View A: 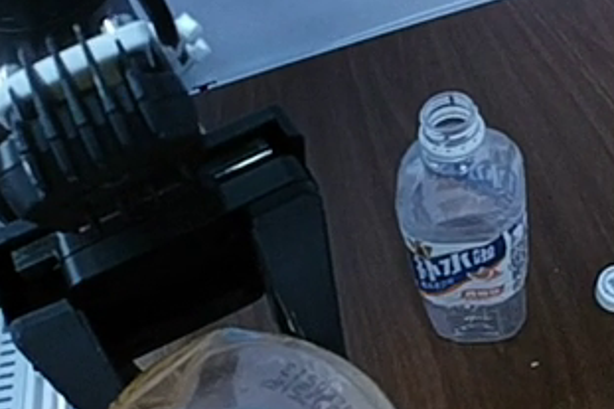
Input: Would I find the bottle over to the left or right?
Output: right
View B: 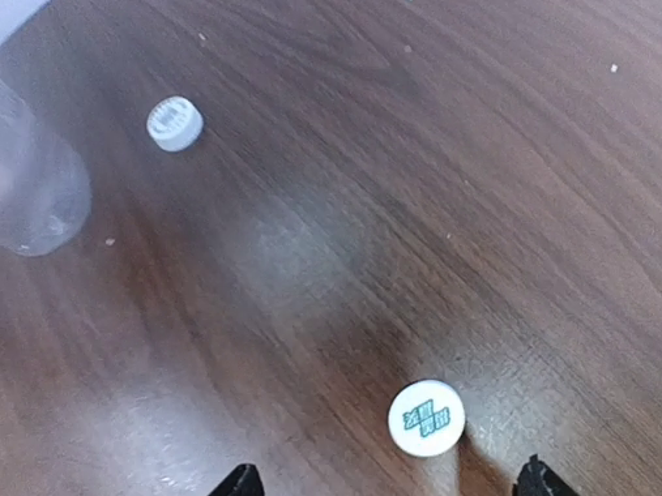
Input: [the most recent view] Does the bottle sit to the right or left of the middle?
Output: left
